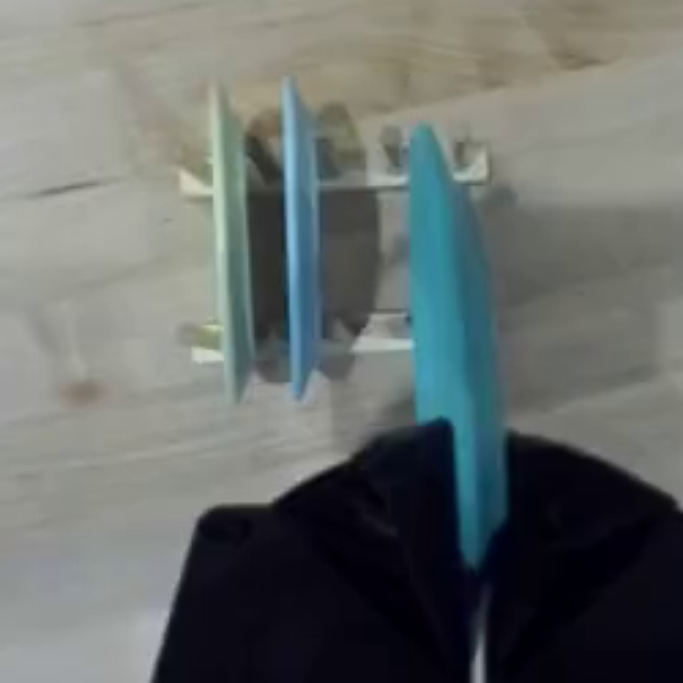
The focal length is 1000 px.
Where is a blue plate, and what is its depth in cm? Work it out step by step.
Pixel: (296, 230)
Edge pixels: (299, 93), (307, 383)
Apparent span = sqrt((307 - 299)**2 + (383 - 93)**2) = 290 px
True span ~ 9.5 cm
Depth = focal length * true span / apparent span = 1000 * 9.5 / 290 = 32.8 cm
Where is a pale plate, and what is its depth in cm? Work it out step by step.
Pixel: (228, 230)
Edge pixels: (225, 93), (238, 399)
Apparent span = sqrt((238 - 225)**2 + (399 - 93)**2) = 306 px
True span ~ 10.0 cm
Depth = focal length * true span / apparent span = 1000 * 10.0 / 306 = 32.7 cm
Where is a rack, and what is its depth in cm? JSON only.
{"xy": [375, 241], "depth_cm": 42.4}
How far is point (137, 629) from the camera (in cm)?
42.7
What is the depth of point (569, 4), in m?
0.426
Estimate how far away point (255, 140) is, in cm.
41.5
